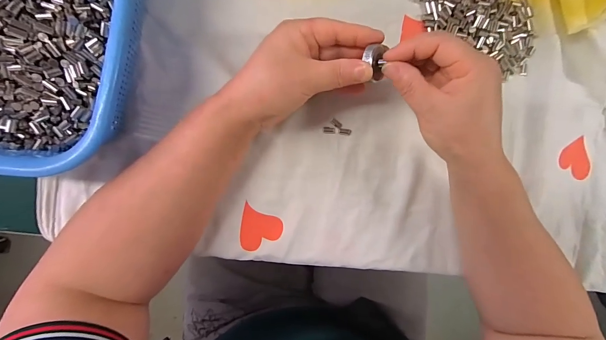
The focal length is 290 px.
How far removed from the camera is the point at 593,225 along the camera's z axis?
32.7cm

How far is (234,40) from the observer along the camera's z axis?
0.898 ft

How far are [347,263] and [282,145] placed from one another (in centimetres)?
14.0

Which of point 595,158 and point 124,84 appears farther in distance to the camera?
point 595,158

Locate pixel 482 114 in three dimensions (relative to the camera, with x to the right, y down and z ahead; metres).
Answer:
(0.130, -0.040, 0.211)

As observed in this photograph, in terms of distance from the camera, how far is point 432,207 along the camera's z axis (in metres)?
0.310

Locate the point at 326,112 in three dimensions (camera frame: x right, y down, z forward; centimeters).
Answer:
(2.3, -5.7, 28.8)

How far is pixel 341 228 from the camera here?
30.0 cm

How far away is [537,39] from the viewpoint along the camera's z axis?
0.303 m

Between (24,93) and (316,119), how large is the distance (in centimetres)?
23.0

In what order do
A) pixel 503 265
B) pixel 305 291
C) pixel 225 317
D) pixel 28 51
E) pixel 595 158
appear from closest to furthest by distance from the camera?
pixel 28 51 → pixel 503 265 → pixel 595 158 → pixel 225 317 → pixel 305 291

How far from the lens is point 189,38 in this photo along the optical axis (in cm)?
26.8

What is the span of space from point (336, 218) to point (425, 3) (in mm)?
235

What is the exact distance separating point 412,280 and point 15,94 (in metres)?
0.518

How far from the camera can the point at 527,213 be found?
0.244 metres

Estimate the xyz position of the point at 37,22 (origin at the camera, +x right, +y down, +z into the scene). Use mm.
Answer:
(-188, -105, 206)

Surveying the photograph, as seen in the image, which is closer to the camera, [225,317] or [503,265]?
[503,265]

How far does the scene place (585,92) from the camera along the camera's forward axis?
0.314m

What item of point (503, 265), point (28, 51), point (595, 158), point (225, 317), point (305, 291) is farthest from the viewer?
point (305, 291)

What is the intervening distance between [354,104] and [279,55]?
98mm

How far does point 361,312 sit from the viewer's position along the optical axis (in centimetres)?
39.7

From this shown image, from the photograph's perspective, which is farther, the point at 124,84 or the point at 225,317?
the point at 225,317

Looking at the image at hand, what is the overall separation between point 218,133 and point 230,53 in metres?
0.096
